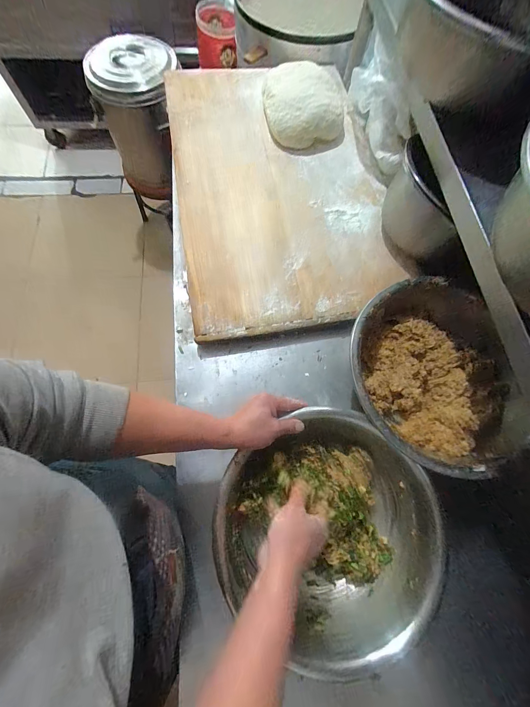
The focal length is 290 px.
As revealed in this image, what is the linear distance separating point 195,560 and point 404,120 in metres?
1.053

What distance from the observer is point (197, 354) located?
62.6 centimetres

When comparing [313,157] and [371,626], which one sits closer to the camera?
[371,626]

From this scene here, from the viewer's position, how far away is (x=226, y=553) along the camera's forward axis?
1.507ft

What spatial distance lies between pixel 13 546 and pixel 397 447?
47.8cm

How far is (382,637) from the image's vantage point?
0.406m

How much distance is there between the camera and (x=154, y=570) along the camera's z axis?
320 mm

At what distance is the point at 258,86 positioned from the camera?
86.2 centimetres

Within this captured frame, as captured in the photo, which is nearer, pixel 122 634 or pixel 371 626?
pixel 122 634

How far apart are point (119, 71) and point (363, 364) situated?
1.365 m

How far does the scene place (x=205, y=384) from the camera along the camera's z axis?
2.001ft

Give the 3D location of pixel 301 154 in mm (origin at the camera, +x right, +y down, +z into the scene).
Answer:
(103, -566, 823)

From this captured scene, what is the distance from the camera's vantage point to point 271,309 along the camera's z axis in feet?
2.088

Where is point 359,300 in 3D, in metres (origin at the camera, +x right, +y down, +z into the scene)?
(0.217, -0.122, 0.661)

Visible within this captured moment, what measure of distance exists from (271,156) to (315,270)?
0.373 metres

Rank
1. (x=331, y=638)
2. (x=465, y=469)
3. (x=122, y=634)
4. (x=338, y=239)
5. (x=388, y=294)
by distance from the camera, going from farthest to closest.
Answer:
(x=338, y=239)
(x=388, y=294)
(x=465, y=469)
(x=331, y=638)
(x=122, y=634)

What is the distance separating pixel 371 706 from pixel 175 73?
1.618 metres

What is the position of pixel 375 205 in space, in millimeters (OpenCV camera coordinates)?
(285, -382, 744)

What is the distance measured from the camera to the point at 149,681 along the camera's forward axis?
254 millimetres

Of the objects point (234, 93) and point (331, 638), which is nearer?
point (331, 638)

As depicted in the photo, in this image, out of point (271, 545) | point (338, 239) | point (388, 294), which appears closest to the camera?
point (271, 545)

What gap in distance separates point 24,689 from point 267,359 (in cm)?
52.9

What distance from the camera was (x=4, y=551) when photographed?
17.1cm
